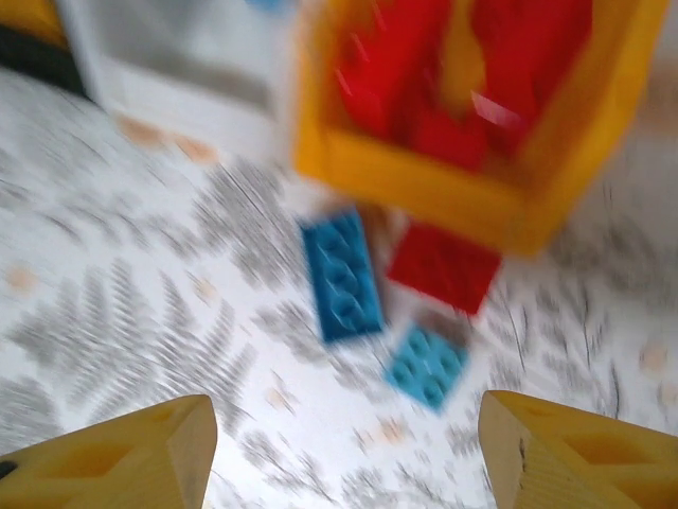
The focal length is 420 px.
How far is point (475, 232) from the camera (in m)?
0.186
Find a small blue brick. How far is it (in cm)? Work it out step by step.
Location: (426, 366)
Opposite edges: (408, 395), (443, 336)
Span in the image = sqrt((443 - 408)**2 + (395 - 336)**2) = 69 px
Physical span ~ 3.2 cm
Distance from the camera = focal length * physical span / span in the image = 420 * 3.2 / 69 = 19.5 cm
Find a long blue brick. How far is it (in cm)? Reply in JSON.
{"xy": [341, 278], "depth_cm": 20.4}
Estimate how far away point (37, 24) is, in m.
0.240
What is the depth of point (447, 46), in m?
0.225
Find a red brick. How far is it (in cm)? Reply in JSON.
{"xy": [445, 268], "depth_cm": 19.5}
